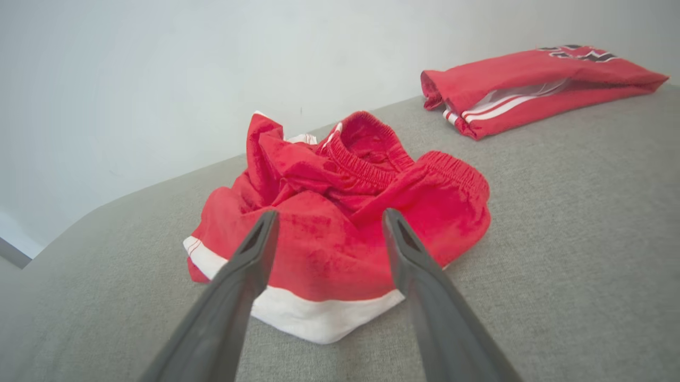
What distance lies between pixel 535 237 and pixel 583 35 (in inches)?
24.11

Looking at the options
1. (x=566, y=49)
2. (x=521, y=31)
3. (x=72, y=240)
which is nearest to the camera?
(x=566, y=49)

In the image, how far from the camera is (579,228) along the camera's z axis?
162mm

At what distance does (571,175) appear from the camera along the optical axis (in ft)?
0.632

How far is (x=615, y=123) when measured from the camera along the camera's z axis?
8.66 inches

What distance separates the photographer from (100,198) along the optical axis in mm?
772

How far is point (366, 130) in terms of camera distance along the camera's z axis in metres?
0.266

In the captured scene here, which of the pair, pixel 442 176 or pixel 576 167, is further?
pixel 576 167

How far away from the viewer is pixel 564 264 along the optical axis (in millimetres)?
150

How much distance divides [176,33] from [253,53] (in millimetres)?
160

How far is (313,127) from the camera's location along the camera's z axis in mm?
627

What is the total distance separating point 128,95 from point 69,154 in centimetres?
29.9

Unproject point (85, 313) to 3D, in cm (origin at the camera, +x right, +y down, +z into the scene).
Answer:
(-26.9, 10.9, 25.7)

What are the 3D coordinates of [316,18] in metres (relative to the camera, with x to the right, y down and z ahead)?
(-0.050, -0.378, 0.499)

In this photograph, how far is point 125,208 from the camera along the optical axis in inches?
17.43

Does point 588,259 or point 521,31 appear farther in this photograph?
point 521,31

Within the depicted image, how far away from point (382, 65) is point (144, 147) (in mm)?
638

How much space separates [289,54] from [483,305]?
0.579 metres

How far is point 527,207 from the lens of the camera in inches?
7.28

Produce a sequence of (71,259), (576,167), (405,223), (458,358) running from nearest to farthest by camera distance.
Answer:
(458,358) → (405,223) → (576,167) → (71,259)

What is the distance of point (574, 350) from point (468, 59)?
0.582m

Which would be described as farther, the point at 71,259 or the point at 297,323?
the point at 71,259

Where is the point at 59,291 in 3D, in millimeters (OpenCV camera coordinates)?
(-358, 102, 308)
